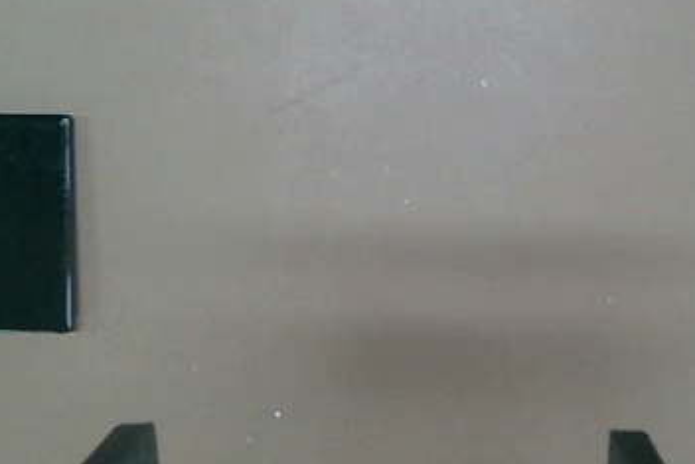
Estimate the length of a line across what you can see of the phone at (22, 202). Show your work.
Physical size ≈ 15.5 cm
Edges: (20, 114), (25, 329)
Size in the image = √((25 − 20)² + (329 − 114)²) = 215 px
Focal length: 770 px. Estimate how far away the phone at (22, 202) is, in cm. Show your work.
Distance from the camera = focal length × physical size / size in the image = 770 × 15.5 / 215 = 55.5 cm
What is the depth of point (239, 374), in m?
0.556
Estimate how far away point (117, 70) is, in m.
0.539
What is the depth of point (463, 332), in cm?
55.4
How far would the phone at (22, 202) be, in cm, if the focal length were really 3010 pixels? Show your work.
Distance from the camera = focal length × physical size / size in the image = 3010 × 15.5 / 215 = 217.0 cm
